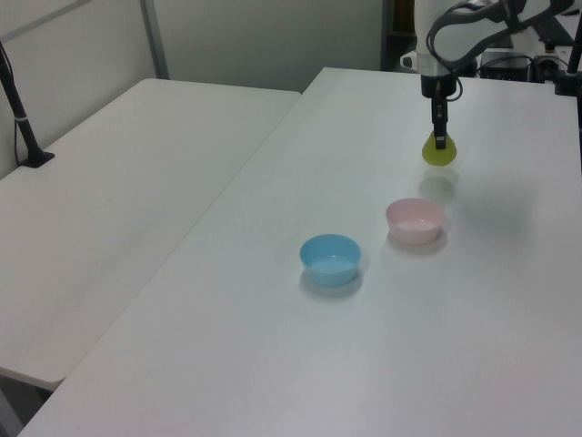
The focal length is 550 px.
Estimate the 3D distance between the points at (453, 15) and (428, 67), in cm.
16.6
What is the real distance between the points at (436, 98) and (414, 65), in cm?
8.6
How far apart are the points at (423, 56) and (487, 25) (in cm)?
19.9
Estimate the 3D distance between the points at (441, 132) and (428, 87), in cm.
10.3
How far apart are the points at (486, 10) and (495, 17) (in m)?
0.02
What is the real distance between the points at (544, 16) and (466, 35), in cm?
12.8
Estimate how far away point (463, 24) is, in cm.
98.5
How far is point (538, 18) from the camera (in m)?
0.92
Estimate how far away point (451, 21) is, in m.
1.00
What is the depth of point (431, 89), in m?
1.19
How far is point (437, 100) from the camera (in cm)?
119.7
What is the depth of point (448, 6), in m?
1.08
